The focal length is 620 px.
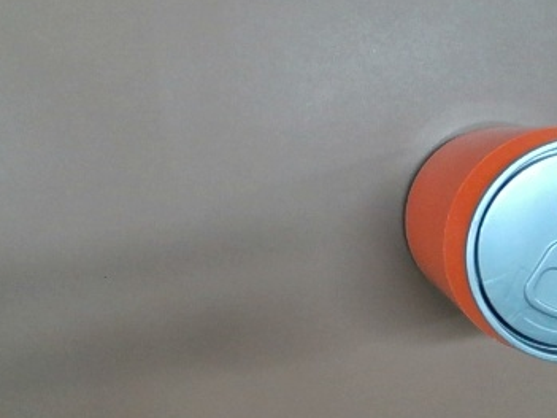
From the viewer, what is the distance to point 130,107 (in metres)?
0.649

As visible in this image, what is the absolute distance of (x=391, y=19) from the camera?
62.9 cm

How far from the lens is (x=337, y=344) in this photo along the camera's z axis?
0.669 metres

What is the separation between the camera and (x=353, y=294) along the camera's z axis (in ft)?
2.174

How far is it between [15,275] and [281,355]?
0.308 meters

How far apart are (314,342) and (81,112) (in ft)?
1.155

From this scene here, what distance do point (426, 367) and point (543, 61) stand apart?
1.127ft

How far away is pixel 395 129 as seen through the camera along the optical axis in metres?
0.641

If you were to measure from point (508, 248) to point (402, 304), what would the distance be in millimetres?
232

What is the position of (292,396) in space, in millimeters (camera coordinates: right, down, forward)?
(16, 209, 678)

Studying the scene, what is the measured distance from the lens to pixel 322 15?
631mm

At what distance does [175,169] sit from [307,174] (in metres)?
0.140

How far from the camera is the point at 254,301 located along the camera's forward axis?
2.190ft

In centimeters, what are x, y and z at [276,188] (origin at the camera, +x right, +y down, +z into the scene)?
(-0.2, -2.1, 65.3)

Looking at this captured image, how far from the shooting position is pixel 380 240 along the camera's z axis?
25.78 inches

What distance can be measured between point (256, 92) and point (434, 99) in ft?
0.602

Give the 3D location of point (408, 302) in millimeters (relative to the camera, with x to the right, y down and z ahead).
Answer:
(140, 101, 661)

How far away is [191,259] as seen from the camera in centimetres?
66.5
